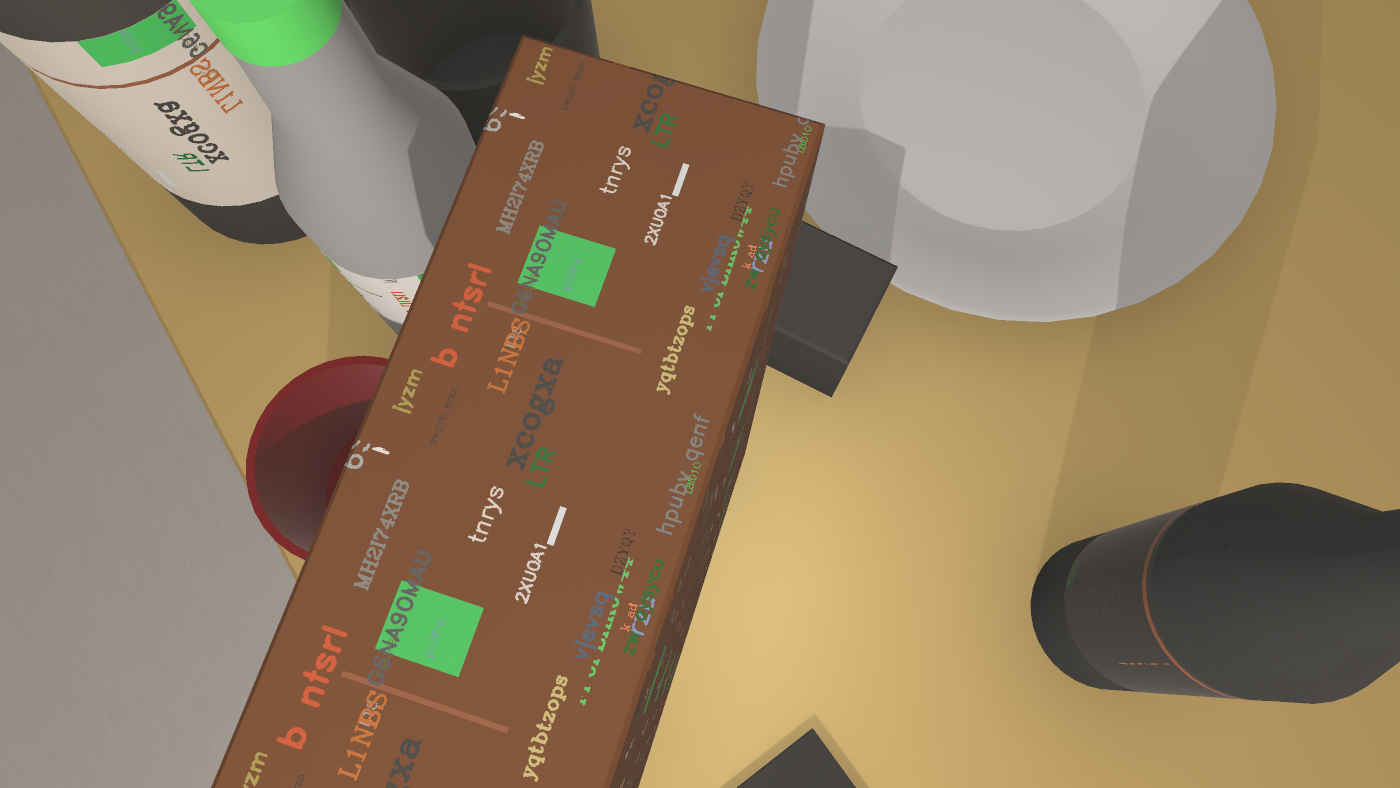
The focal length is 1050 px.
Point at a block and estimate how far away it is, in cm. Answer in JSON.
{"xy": [826, 308], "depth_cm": 39.9}
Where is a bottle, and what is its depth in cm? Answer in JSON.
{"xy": [350, 141], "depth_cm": 27.8}
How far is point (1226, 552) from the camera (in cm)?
27.9
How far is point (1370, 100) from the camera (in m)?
0.480
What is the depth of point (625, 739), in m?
0.146
